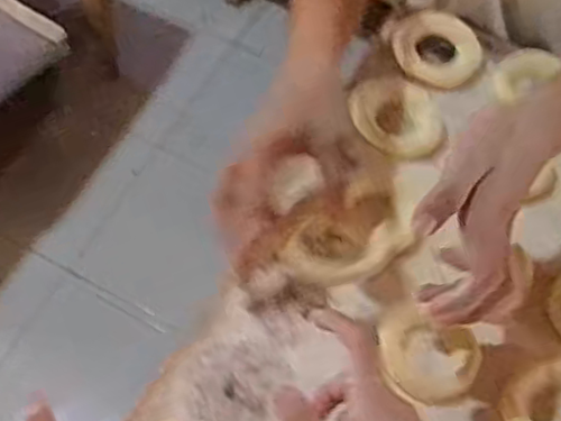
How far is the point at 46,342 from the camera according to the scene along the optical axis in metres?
1.642

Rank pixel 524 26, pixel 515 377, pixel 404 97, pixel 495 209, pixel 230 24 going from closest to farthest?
pixel 495 209
pixel 515 377
pixel 404 97
pixel 524 26
pixel 230 24

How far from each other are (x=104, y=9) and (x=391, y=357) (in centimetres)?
141.6

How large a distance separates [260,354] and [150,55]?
1434 mm

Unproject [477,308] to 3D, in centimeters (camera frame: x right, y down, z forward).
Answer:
(13.9, 7.1, 55.7)

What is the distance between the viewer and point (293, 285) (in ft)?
2.070

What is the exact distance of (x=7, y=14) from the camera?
5.368 ft

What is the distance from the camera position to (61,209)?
5.660 ft

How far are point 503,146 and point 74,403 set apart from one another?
4.462ft

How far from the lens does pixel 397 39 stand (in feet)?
2.595

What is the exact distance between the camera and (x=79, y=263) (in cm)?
172.5

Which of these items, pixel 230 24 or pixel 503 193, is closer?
pixel 503 193

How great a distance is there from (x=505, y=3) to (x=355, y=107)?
232 millimetres

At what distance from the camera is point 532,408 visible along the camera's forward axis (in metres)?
0.606

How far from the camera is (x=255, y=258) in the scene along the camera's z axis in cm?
64.0

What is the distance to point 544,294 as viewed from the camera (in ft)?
2.159

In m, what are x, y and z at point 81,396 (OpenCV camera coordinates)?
(-0.461, 0.431, 1.659)

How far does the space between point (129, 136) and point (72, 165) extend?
171 millimetres

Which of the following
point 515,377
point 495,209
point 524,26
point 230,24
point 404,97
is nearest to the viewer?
point 495,209

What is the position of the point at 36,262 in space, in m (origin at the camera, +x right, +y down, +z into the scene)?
(-0.566, 0.119, 1.667)

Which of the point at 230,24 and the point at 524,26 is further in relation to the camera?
the point at 230,24

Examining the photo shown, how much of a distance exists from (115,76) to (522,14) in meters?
1.204
